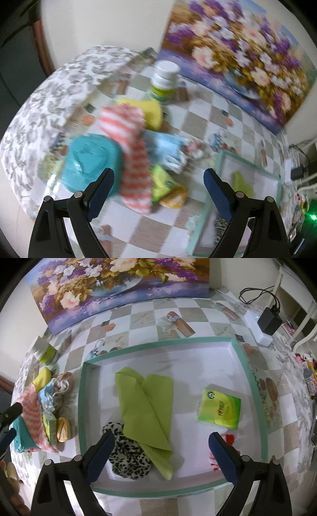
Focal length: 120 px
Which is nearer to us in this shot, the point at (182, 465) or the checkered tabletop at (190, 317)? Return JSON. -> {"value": "point at (182, 465)"}
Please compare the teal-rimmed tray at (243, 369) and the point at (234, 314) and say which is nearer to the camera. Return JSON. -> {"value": "teal-rimmed tray at (243, 369)"}
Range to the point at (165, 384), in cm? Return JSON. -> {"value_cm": 19.7}
